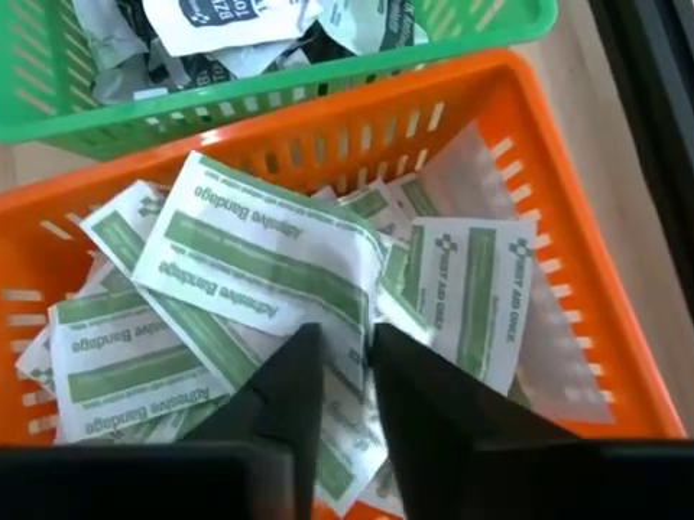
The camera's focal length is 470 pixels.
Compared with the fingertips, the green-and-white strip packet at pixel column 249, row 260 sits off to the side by 2.6 cm to the left.
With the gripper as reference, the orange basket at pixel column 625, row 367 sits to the right.
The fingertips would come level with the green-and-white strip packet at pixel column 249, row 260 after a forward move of 1.5 cm.
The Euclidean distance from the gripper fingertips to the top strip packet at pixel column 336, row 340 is 0.5 cm.
